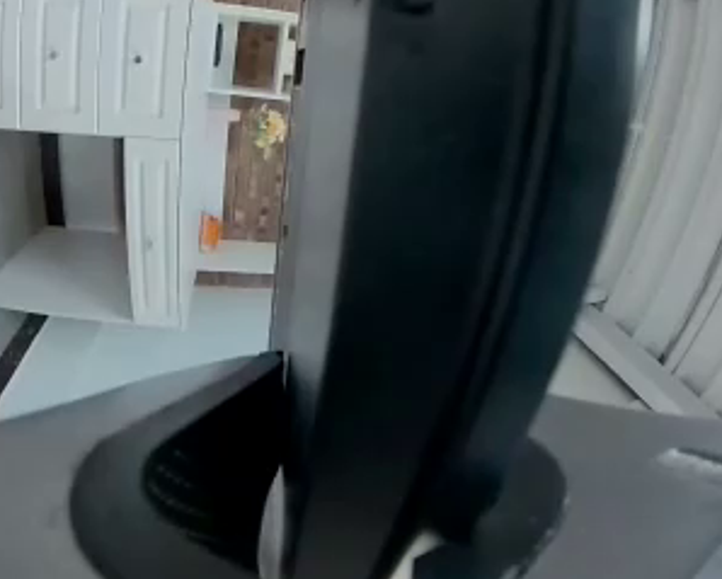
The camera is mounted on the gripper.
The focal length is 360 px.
Q: What's the camera's distance to the spot at pixel [98, 211] in cm? Answer in JSON.
A: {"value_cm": 136}
Q: between the spot at pixel [214, 330] and the spot at pixel [25, 279] which is further from camera
Answer in JSON.
A: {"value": "spot at pixel [214, 330]"}
Q: Give me the depth of the spot at pixel [139, 294]. Measure in cm. Answer in JSON.
A: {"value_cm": 99}
Q: The spot at pixel [25, 279] from the spot at pixel [214, 330], distance in cm? Answer in JSON.
A: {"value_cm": 80}
